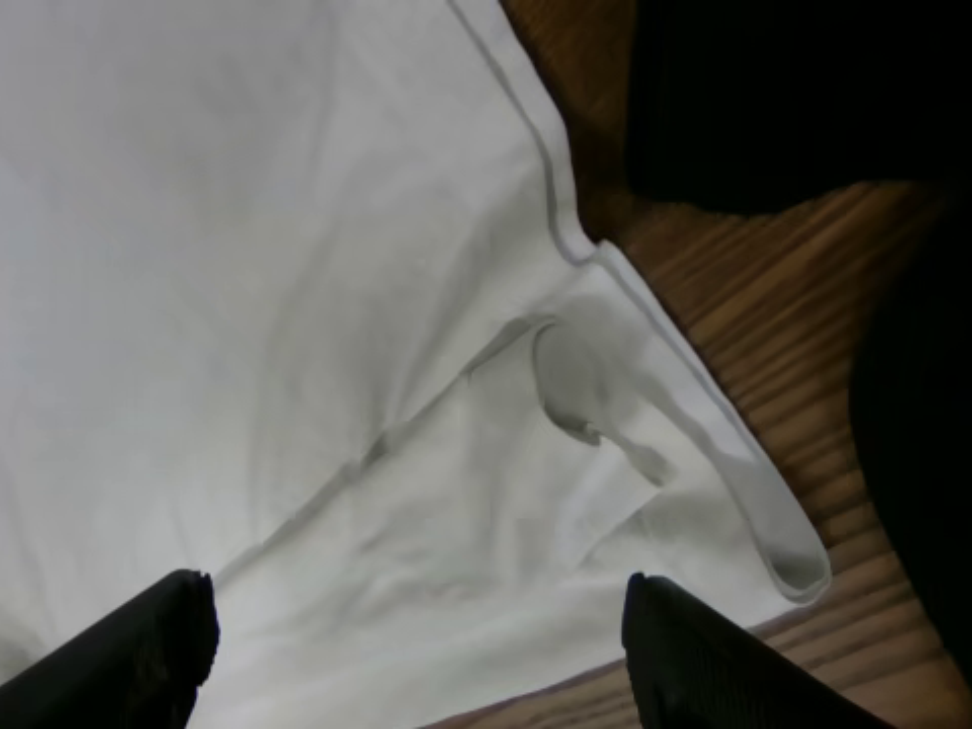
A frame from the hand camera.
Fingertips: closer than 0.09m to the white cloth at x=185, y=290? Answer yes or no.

No.

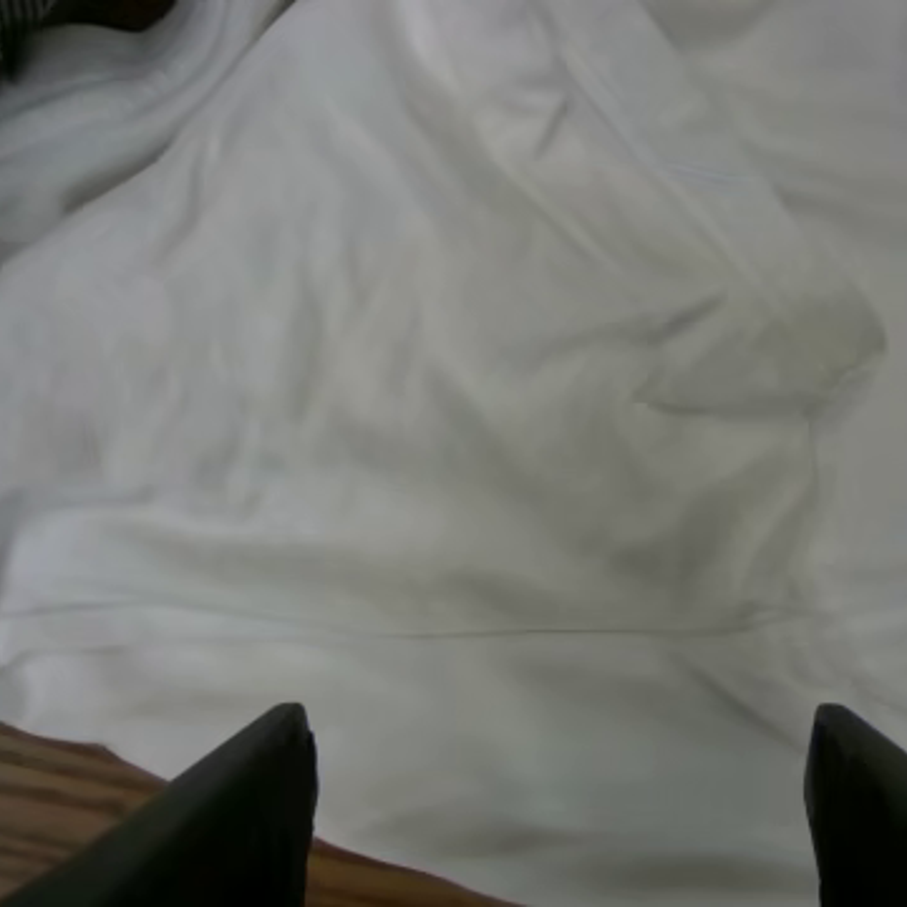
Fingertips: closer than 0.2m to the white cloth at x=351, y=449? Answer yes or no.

Yes.

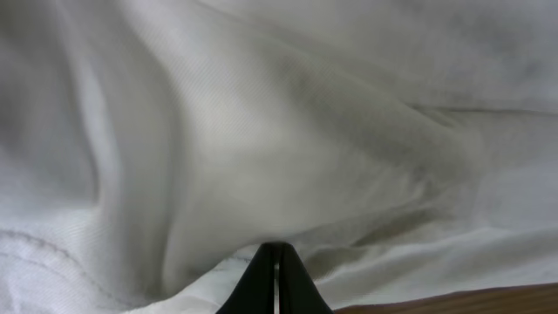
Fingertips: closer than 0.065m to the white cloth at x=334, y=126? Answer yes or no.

Yes.

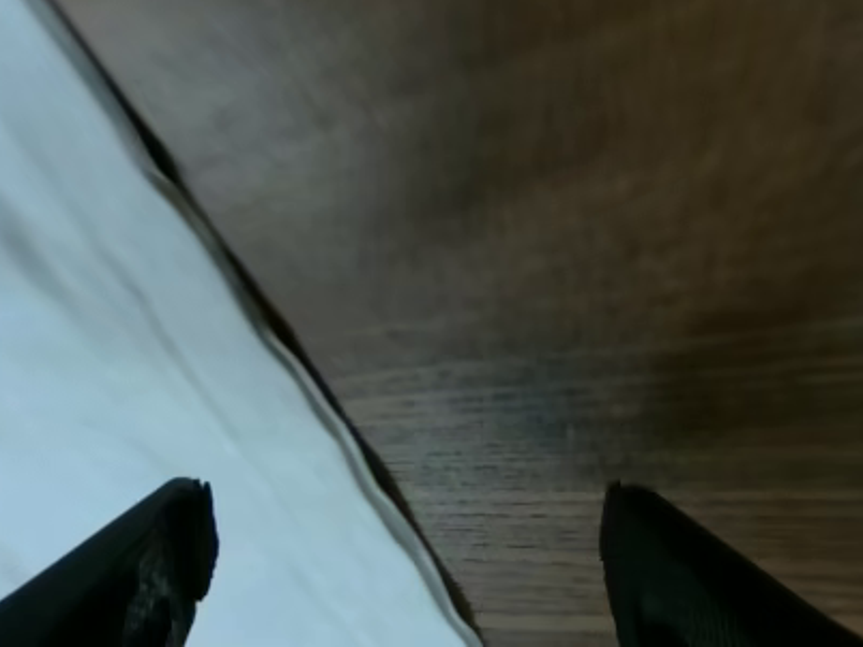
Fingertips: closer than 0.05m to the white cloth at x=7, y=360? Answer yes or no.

No.

